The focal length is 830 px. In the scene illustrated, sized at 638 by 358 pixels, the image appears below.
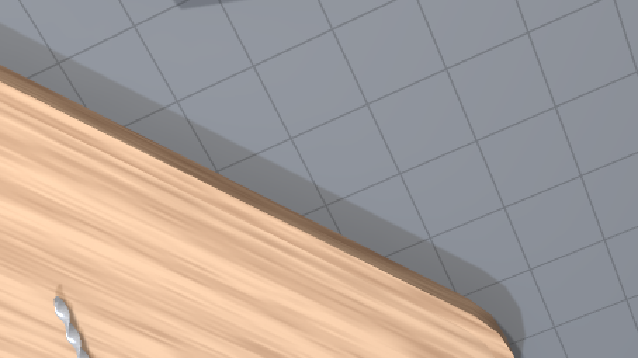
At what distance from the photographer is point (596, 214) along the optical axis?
10.85 inches

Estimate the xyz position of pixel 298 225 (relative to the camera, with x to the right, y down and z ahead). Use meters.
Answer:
(-0.007, 0.015, 0.264)

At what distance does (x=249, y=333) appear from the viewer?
287 millimetres

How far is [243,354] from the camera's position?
0.291 meters

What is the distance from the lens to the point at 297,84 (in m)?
0.253

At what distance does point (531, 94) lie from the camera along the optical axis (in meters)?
0.257

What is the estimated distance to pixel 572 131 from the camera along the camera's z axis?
26.3cm

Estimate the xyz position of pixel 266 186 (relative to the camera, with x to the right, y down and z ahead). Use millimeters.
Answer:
(-17, 2, 267)

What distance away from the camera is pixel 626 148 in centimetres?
26.6

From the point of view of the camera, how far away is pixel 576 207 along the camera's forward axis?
0.900 feet

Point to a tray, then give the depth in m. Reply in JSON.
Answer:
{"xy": [128, 266], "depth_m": 0.274}
